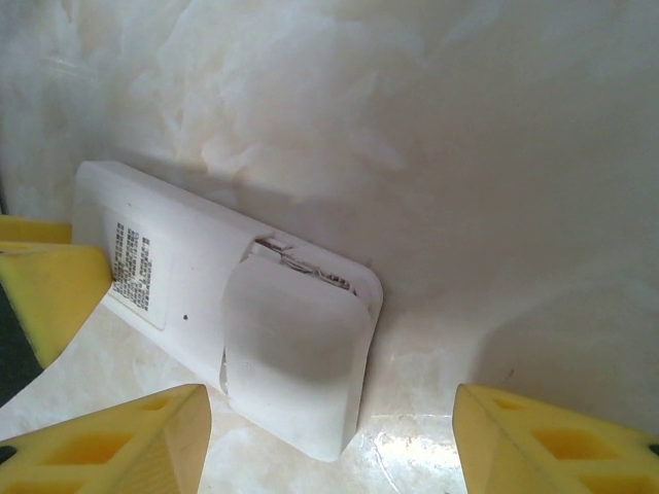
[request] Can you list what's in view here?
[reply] White remote-like device with a loose cover, yellow gripper fingers, a yellow and dark item at the left, marbled surface
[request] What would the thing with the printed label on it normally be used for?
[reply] Probably controlling an appliance, as it looks like a remote
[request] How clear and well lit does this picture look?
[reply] Slightly soft, with uneven light and shadows
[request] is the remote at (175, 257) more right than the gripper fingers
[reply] No
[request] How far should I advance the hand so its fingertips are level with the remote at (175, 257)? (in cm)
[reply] 4.1 cm more.
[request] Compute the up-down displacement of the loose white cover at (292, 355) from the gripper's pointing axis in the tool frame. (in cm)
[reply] Just 0.5 cm up.
